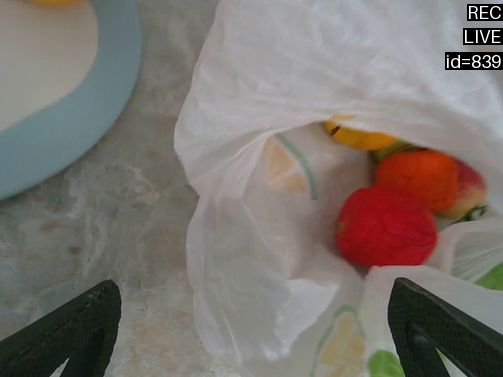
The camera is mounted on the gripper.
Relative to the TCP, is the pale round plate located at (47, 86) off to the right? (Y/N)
N
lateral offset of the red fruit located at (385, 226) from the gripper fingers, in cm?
Right 9 centimeters
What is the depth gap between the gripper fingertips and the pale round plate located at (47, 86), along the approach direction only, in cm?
Roughly 11 centimeters
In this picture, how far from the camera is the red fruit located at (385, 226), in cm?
Roughly 20 centimeters
